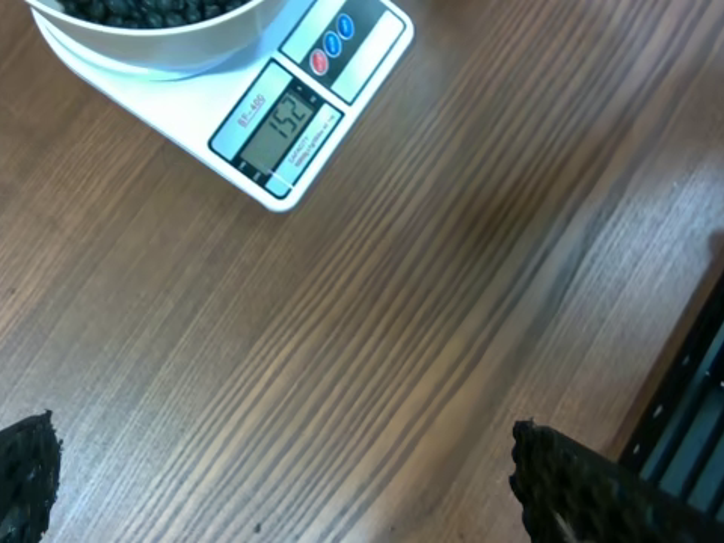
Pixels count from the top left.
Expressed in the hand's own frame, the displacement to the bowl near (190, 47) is 0.046 m to the left, 0.067 m up and 0.163 m forward.
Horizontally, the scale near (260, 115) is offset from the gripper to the left.
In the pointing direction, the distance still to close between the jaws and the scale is 0.226 m.
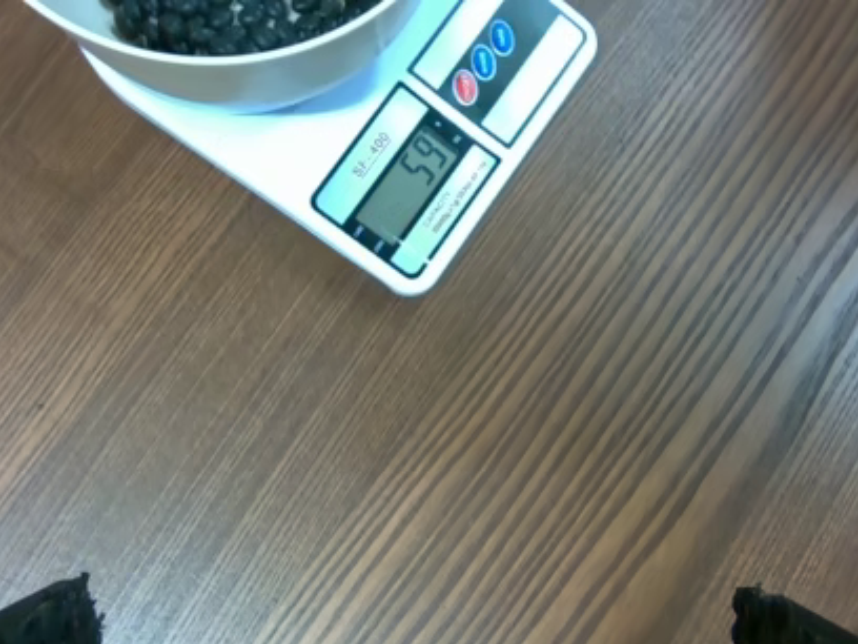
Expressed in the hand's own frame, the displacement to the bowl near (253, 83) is 0.057 m to the left, 0.062 m up and 0.167 m forward.
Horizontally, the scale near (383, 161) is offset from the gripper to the left.
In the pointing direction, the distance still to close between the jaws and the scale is 0.226 m.
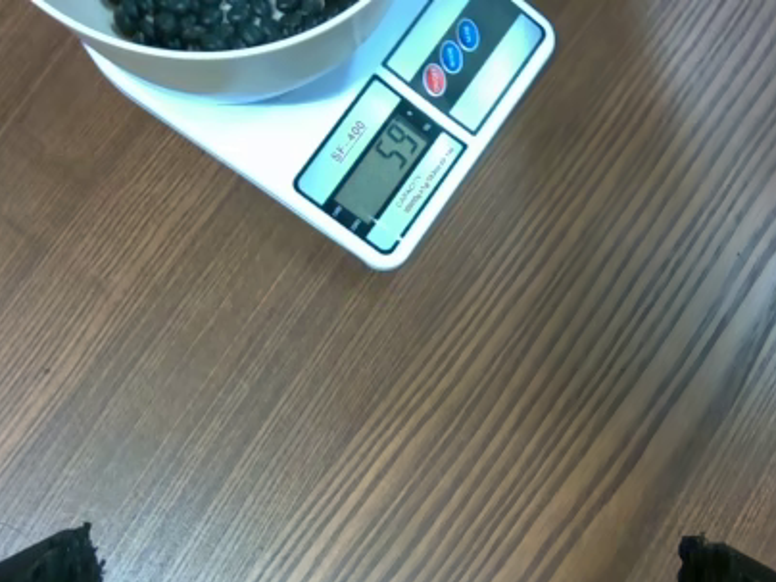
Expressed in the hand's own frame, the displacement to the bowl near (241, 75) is 0.057 m to the left, 0.062 m up and 0.167 m forward.
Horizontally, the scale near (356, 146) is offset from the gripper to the left.
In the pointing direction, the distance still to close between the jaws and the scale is 0.226 m.
